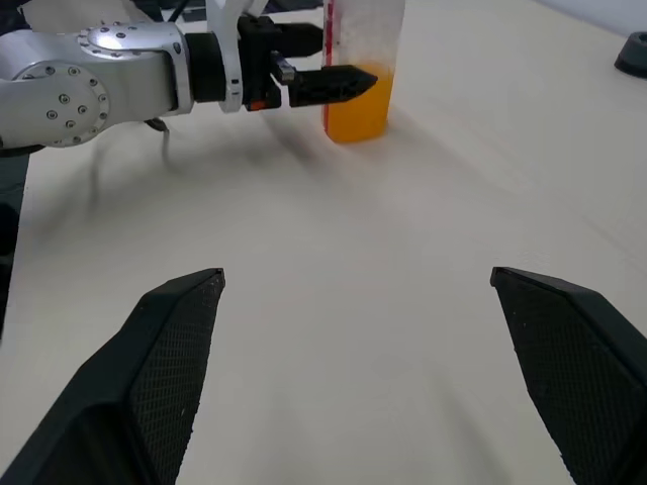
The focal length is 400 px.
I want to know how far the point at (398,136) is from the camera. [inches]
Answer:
Around 14.5 in.
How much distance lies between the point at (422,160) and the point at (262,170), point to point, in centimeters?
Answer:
Roughly 13.6 cm in a straight line.
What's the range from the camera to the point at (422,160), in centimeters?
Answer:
The depth is 34.3 cm.
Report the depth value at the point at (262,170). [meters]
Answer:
Maybe 0.326 m.
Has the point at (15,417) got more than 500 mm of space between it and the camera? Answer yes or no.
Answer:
no
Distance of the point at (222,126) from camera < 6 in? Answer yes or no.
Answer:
no
